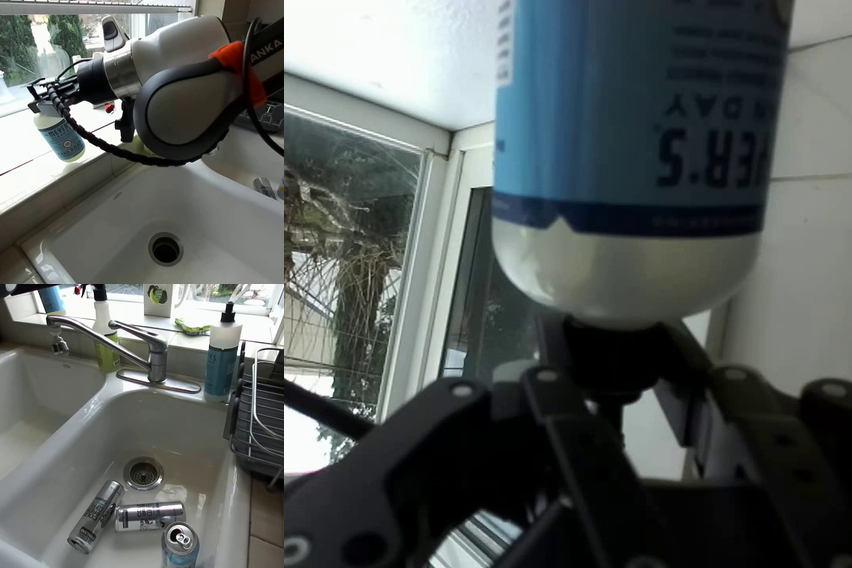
Operator: Which is the closer of the two, the spot at (x=722, y=353) or the spot at (x=461, y=219)?
Robot: the spot at (x=722, y=353)
Operator: Which is the closer of the two, the spot at (x=665, y=77) or the spot at (x=409, y=333)?
Robot: the spot at (x=665, y=77)
Operator: Which is the closer of the two, the spot at (x=395, y=329) or the spot at (x=405, y=441)?
Robot: the spot at (x=405, y=441)
Operator: Is the spot at (x=474, y=308) less than 30 cm out from the lens?
Robot: no
Operator: Work out how far the spot at (x=722, y=353) is from the spot at (x=395, y=329).
Robot: 35.8 cm
